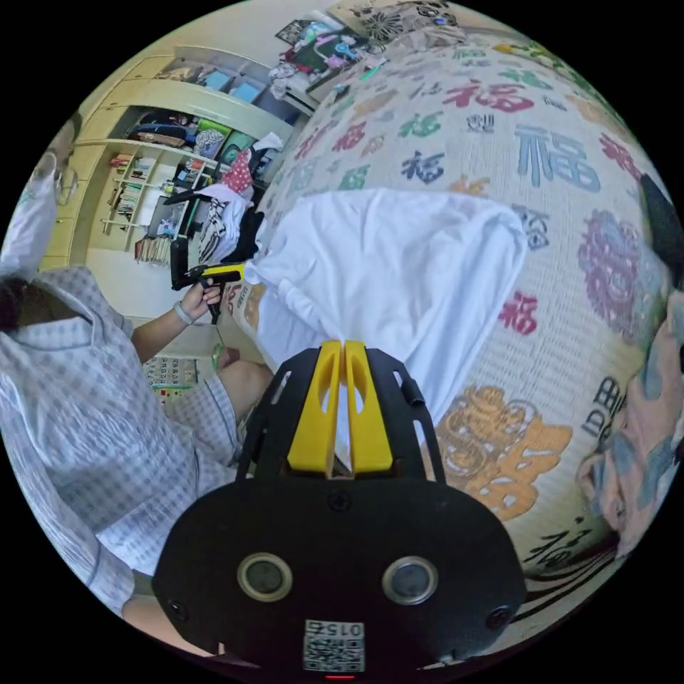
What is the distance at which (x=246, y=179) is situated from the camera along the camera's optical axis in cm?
88.1

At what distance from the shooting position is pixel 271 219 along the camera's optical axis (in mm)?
634

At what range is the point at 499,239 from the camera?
0.185 meters

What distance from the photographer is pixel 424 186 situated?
0.255m

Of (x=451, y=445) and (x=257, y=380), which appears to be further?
(x=257, y=380)

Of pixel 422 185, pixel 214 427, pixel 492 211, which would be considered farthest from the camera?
pixel 214 427

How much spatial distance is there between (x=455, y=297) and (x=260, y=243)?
72.7 centimetres

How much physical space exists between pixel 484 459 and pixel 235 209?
948mm

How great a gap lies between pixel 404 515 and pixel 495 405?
0.741ft

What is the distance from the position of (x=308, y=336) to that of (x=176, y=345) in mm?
2396

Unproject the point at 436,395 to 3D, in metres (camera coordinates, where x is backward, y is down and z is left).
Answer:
(-0.245, 0.062, -0.123)

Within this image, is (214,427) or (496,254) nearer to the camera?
(496,254)

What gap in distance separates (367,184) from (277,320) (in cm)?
39.6

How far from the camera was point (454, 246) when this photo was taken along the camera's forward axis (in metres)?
0.212

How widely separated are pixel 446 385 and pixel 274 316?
458 mm

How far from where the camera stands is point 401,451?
62 mm

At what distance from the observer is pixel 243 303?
703mm

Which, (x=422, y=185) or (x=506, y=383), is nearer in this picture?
(x=506, y=383)

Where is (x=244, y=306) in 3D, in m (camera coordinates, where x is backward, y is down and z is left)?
(-0.695, -0.159, 0.376)

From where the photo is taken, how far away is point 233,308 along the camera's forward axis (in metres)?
0.775

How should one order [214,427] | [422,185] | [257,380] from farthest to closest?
1. [257,380]
2. [214,427]
3. [422,185]

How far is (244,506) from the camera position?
4.1 cm

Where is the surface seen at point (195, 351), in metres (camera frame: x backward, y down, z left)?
(-1.989, 0.031, 1.742)
